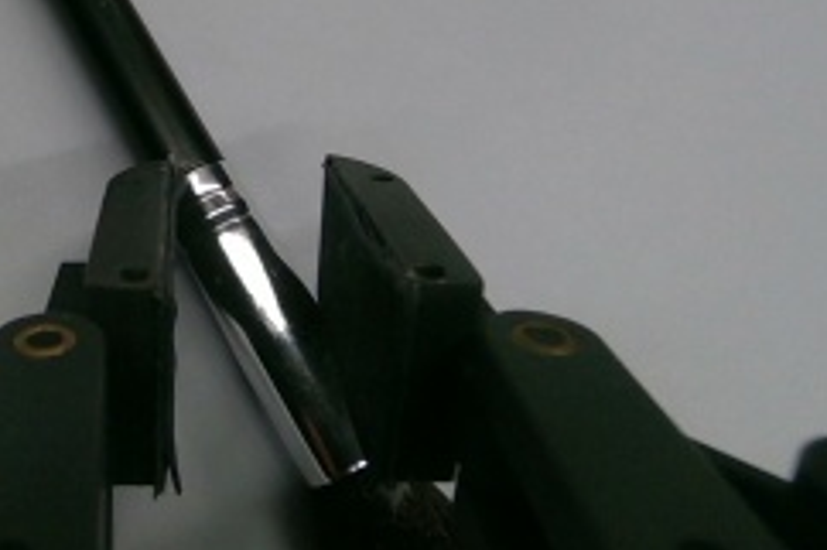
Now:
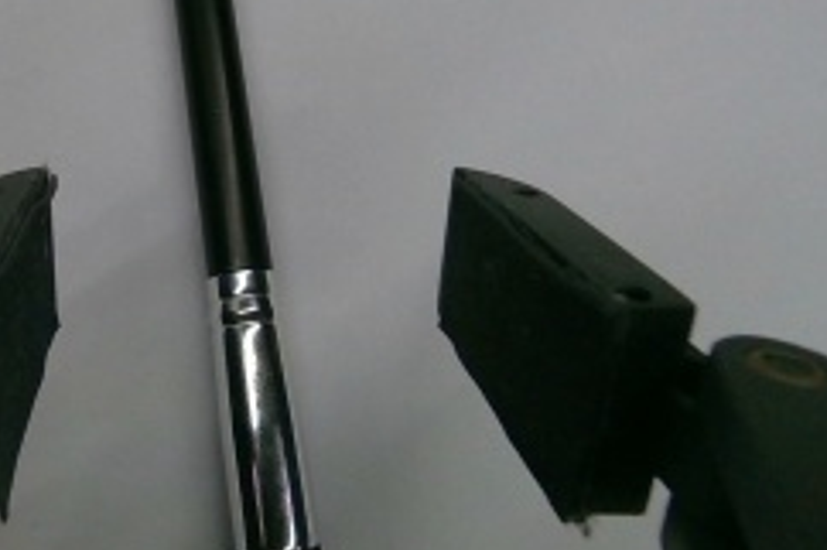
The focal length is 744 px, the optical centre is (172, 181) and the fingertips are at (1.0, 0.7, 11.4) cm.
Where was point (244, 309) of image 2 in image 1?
[218, 208]
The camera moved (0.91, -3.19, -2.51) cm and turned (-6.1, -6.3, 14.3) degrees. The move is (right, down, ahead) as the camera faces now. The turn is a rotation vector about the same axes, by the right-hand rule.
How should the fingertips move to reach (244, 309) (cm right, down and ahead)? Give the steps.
Match in image 1: (218, 208)
Lens distortion: small
With the camera's turn undone = (218, 208) rotated by (6.1, 6.3, -14.3) degrees = (296, 107)
Shift in y = 107 − 309 = -202 px
Pixels from centre = 107 − 181 = -74 px
Depth = (focal length × move down − pixels from centre × move ahead) ÷ shift = (744 × (-3.19) − (-74) × (-2.51)) ÷ (-202) = (-2373.36 − 185.74) ÷ (-202) = -2559.1 ÷ (-202) = 12.7 cm
Right of the camera = (x − centre x) × depth ÷ focal length = (244 − 172) × 12.7 ÷ 744 = 1.2 cm
Down from the camera = (y − centre y) × depth ÷ focal length = (309 − 181) × 12.7 ÷ 744 = 2.2 cm
Offset = (right, down, depth) − fingertips = (1.2, 2.2, 12.7) − (1.0, 0.7, 11.4) = (0.2, 1.5, 1.3) cm
Is that point where the fingertips would close? maybe
